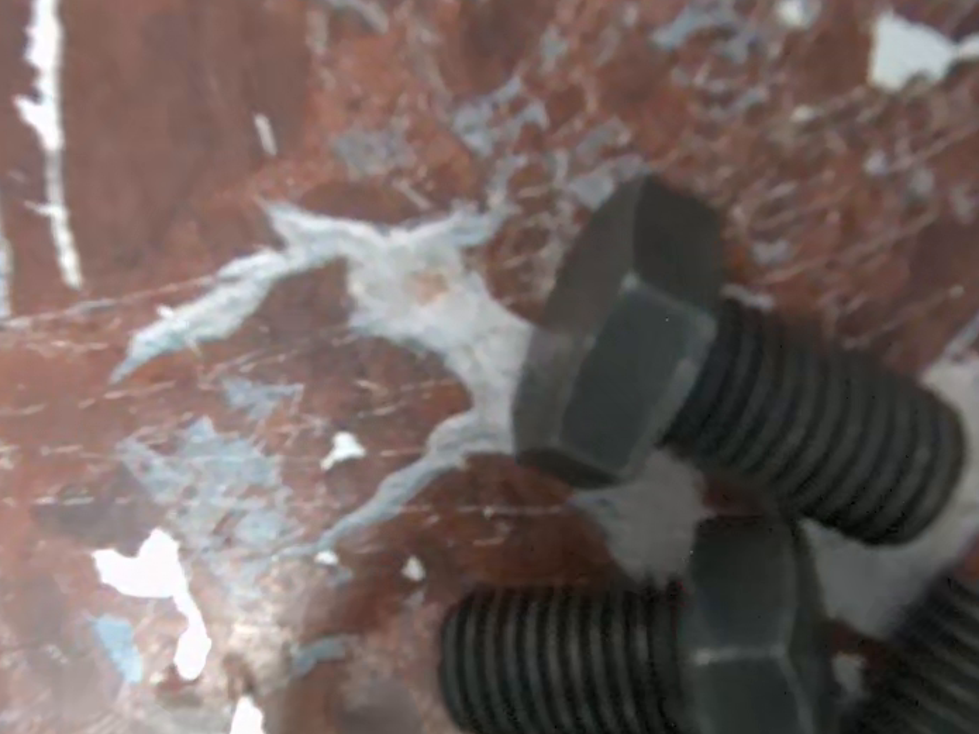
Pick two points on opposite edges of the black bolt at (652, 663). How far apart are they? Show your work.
Real size ~ 3.4 cm
Opposite edges: (440, 663), (828, 663)
Size in the image = 828 - 440 = 388 px
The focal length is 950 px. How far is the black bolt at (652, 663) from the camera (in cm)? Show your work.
Depth = focal length * real size / size in the image = 950 * 3.4 / 388 = 8.3 cm
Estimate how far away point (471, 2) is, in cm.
8.4
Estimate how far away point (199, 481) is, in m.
0.103
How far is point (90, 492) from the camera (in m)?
0.106
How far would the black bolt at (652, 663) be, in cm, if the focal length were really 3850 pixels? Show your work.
Depth = focal length * real size / size in the image = 3850 * 3.4 / 388 = 33.7 cm
